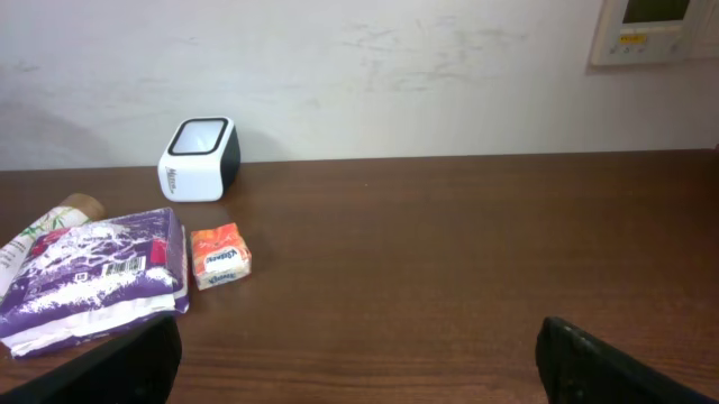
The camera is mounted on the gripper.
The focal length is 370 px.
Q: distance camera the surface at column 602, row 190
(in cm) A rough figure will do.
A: 50
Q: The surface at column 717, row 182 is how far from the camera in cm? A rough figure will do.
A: 50
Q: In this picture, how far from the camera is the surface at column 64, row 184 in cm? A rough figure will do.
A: 60
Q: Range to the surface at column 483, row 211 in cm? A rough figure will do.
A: 46
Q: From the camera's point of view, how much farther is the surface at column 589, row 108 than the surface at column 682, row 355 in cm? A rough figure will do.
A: 31
